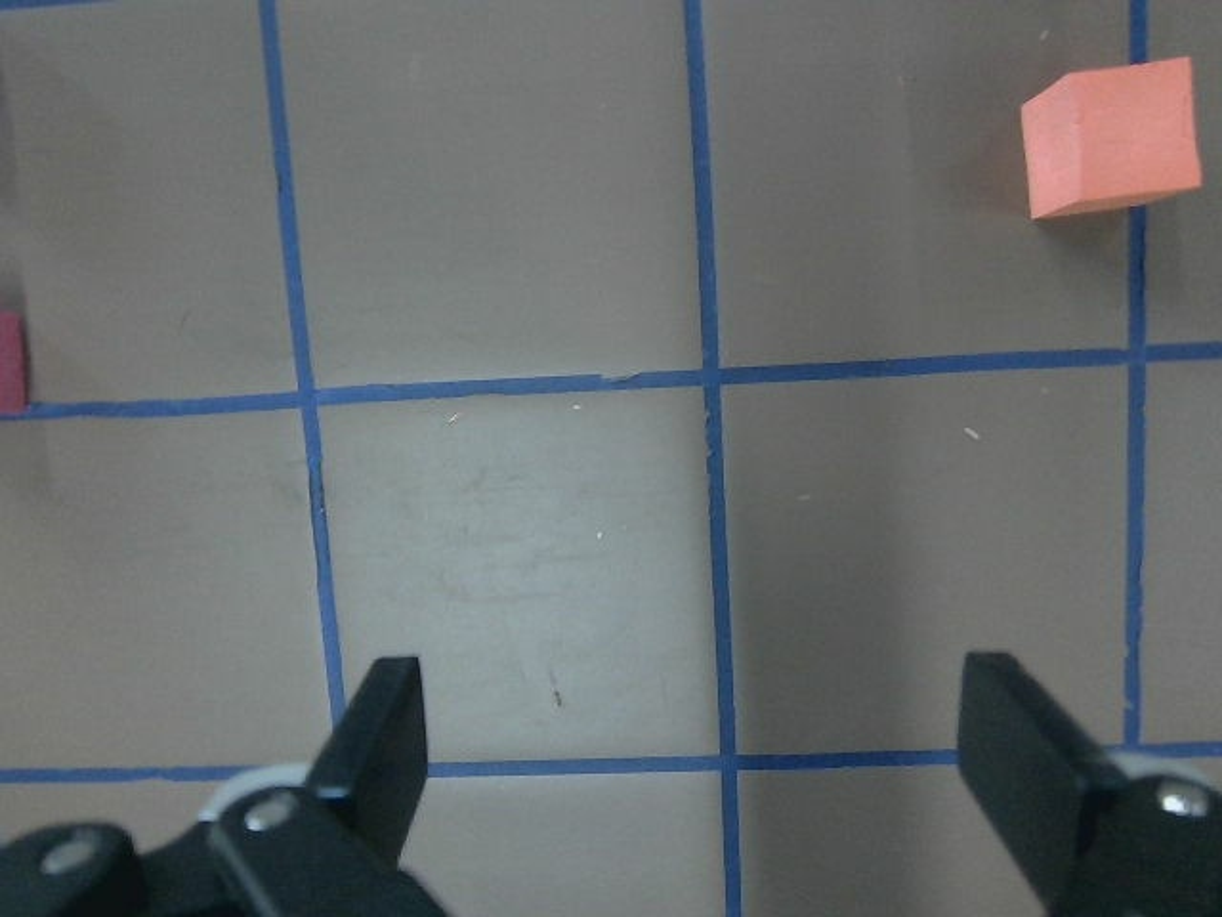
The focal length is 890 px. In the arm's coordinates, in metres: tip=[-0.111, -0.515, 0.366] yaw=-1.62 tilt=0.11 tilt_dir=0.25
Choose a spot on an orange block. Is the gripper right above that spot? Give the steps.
Orange block: at (1110, 134)
Spot straight below the gripper: (682, 458)
Offset right in the image: about 0.211 m
Offset up in the image: about 0.164 m
Image right, in the arm's axes = (cos(yaw), sin(yaw)) = (cos(-1.62), sin(-1.62)) = (-0.049, -0.999)
Image up, in the arm's axes = (-sin(yaw), cos(yaw)) = (0.999, -0.049)
Move = offset right * image right + offset up * image up = 0.211 * (-0.049, -0.999) + 0.164 * (0.999, -0.049) = (0.153, -0.219) m
Goal = tip + move = (-0.111, -0.515) + (0.153, -0.219) = (0.042, -0.734) m
Distance to move = sqrt(0.153^2 + (-0.219)^2) = 0.267 m
Lined up (within 0.02 m)? 0.267 >= 0.02, so no
